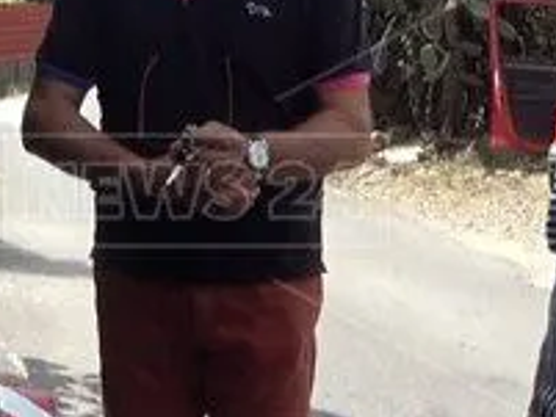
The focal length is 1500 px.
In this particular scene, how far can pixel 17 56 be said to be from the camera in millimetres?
17275

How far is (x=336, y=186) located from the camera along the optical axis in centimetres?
968

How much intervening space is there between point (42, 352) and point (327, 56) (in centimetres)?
331

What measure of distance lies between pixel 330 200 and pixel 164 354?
6825 mm

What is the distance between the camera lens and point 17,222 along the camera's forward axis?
7470 millimetres

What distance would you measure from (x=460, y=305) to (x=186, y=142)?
4.32m

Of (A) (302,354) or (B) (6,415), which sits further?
(B) (6,415)

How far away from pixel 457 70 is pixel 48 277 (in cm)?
460

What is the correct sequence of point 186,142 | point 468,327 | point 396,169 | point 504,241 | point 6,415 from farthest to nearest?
point 396,169
point 504,241
point 468,327
point 6,415
point 186,142

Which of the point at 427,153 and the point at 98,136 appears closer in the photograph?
the point at 98,136

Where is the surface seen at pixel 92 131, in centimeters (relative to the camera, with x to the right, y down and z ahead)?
(-29, -12, 235)

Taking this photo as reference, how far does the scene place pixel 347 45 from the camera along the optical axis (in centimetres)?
235

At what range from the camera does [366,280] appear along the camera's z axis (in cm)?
681

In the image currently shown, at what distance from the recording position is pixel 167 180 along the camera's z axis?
2234 millimetres

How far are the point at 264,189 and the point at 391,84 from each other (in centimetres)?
866

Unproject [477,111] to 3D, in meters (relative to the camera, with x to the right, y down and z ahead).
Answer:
(1.36, -0.67, 10.58)

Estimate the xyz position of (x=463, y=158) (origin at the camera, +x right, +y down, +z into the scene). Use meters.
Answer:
(1.22, -0.33, 10.20)

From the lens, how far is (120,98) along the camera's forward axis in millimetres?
2362

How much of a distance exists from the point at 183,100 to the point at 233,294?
0.31 m

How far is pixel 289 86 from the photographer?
233 cm

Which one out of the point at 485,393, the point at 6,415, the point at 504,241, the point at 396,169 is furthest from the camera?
the point at 396,169

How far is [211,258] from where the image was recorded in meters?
2.32

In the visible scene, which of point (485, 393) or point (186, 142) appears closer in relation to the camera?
point (186, 142)
